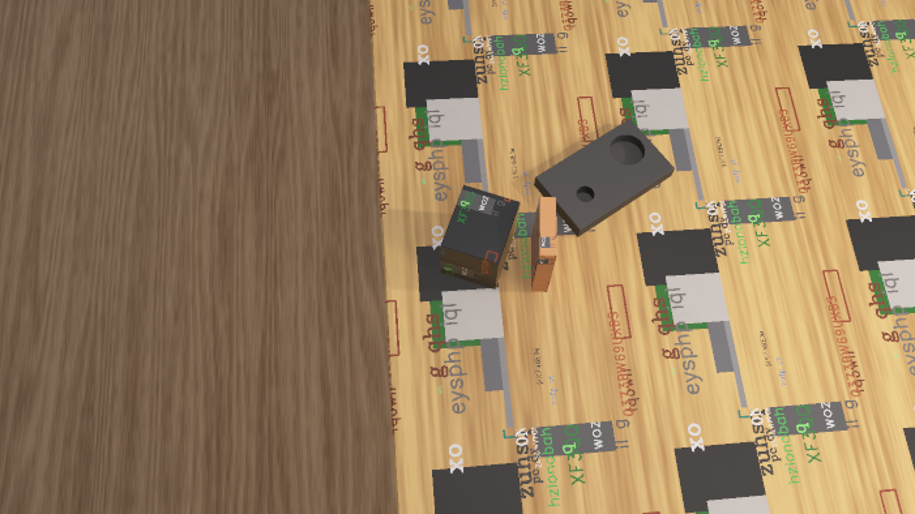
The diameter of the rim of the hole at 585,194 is 18mm.
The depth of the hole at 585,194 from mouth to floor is 12mm.
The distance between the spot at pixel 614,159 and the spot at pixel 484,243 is 174mm.
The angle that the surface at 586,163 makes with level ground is 0 degrees.
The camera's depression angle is 65 degrees.
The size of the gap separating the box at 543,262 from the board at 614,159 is 24mm.
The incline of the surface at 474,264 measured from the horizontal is 89 degrees.
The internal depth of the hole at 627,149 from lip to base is 12mm.
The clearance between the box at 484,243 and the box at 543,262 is 16mm.
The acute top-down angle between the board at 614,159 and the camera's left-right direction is 35 degrees.
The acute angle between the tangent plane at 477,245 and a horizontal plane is 0 degrees.
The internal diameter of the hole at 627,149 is 34mm.
